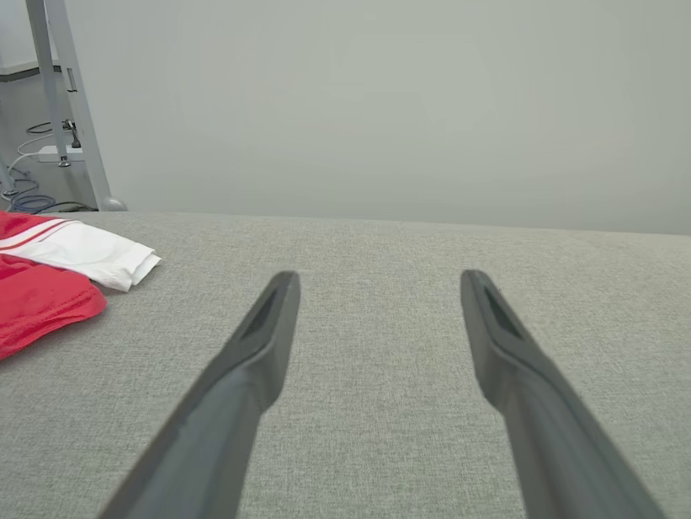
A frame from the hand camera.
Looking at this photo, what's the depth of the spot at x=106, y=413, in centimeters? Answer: 23.6 centimeters.
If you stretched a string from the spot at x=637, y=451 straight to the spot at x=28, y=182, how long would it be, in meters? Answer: 1.686 meters.
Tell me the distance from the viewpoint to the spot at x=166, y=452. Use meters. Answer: 0.064 meters.
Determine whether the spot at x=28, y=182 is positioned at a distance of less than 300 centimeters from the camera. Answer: Yes.
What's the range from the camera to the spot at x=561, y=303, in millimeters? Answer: 338 millimeters.
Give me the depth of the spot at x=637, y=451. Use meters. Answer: 0.227 meters.
